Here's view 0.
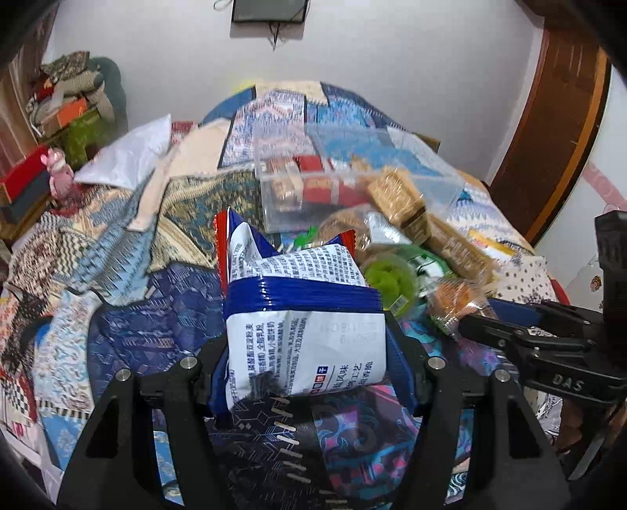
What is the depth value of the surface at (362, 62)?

43.1 in

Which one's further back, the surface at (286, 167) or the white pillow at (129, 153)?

The white pillow at (129, 153)

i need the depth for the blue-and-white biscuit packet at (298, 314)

3.0 in

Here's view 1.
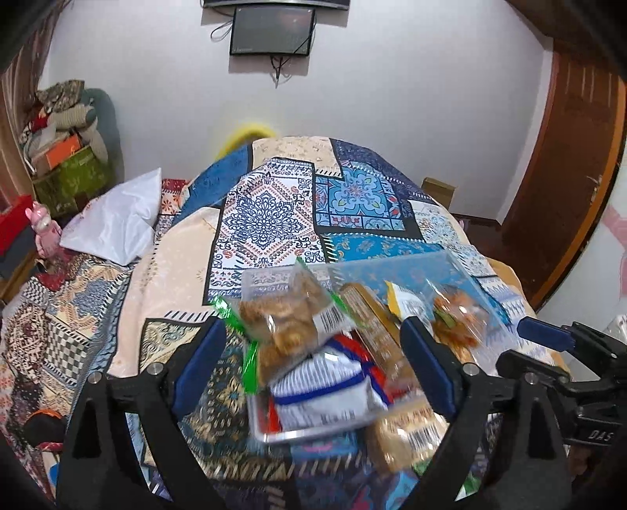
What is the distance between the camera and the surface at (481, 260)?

15.8 in

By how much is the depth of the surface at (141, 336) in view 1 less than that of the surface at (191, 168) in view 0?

4.9 in

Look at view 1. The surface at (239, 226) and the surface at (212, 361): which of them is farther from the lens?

The surface at (239, 226)

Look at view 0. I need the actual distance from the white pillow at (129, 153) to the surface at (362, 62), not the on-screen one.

52.1 in

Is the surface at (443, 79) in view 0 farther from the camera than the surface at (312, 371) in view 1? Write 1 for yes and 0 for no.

1

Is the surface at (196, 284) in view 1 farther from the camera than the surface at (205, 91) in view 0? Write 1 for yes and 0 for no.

0

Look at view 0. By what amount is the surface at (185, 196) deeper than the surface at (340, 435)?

6.7 in

